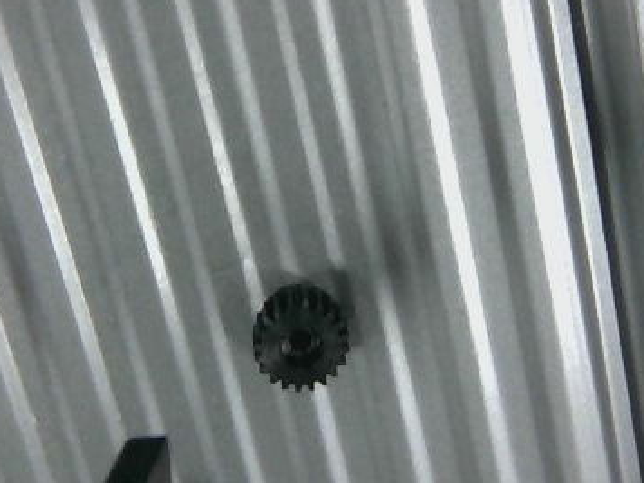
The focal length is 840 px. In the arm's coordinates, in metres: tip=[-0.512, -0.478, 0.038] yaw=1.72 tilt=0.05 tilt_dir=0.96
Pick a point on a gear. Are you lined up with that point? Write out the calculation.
Gear: pixel (299, 324)
Going straight down, the gripper lands at: (385, 369)
Offset right in the picture ≈ -0.020 m
Offset up in the picture ≈ 0.016 m
Picture right, in the arm's axes = (cos(yaw), sin(yaw)) = (cos(1.72), sin(1.72)) = (-0.149, 0.989)
Picture up, in the arm's axes = (-sin(yaw), cos(yaw)) = (-0.989, -0.149)
Move = offset right × picture right + offset up × picture up = -0.020 × (-0.149, 0.989) + 0.016 × (-0.989, -0.149) = (-0.013, -0.022) m
Target = tip + move = (-0.512, -0.478) + (-0.013, -0.022) = (-0.525, -0.500) m
Distance to move = √((-0.013)² + (-0.022)²) = 0.026 m
Lined up (within 0.02 m)? 0.026 ≥ 0.02, so no
